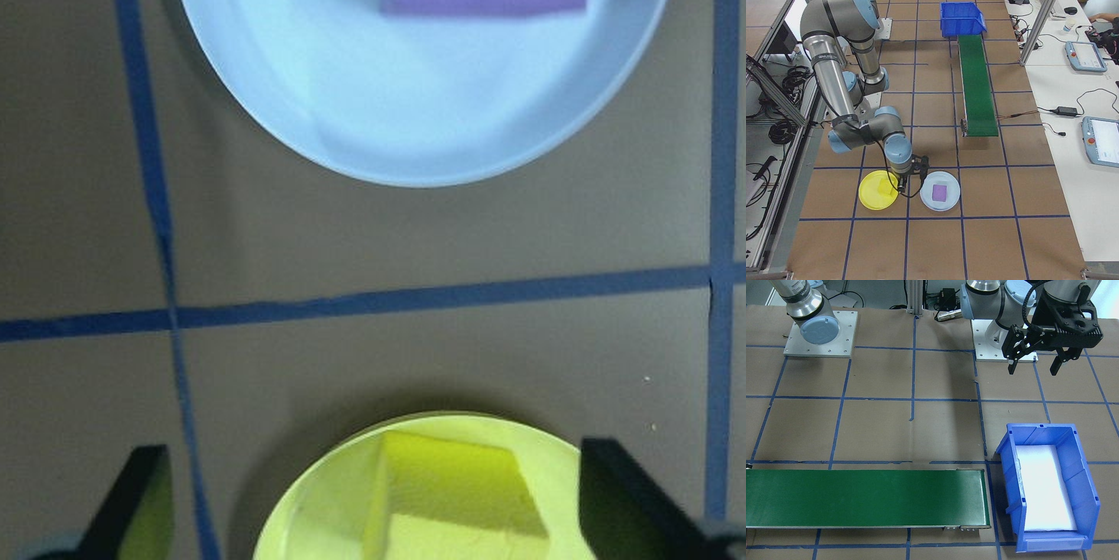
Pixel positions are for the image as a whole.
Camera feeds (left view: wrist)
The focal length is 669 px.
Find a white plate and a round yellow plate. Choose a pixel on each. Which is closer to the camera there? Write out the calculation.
White plate: at (288, 40), depth: about 28.3 cm
Round yellow plate: at (302, 502), depth: about 32.8 cm
Compare the depths: 28.3 < 32.8
Closer to the camera: white plate
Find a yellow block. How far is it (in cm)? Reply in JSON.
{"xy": [450, 502], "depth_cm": 28.3}
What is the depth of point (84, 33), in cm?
28.3
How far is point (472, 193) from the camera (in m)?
0.301
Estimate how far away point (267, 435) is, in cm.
32.8
